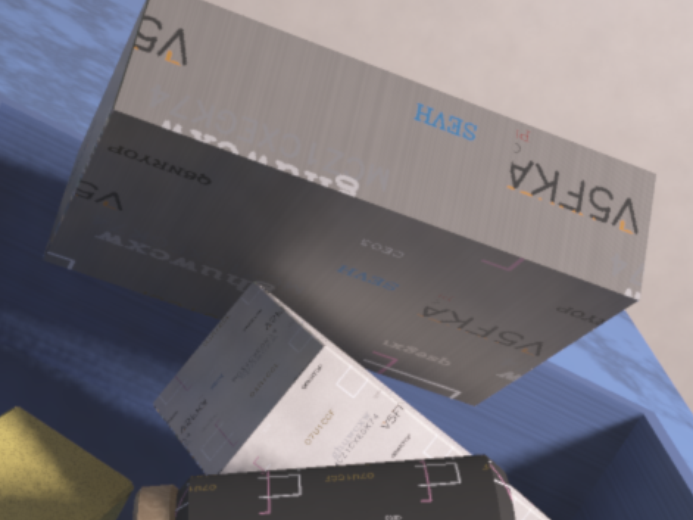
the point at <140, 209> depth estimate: 63 cm
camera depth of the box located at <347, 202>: 58 cm
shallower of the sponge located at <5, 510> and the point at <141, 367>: the sponge located at <5, 510>
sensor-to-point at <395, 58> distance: 280 cm
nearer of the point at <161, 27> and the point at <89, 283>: the point at <161, 27>
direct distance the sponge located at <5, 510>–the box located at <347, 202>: 18 cm
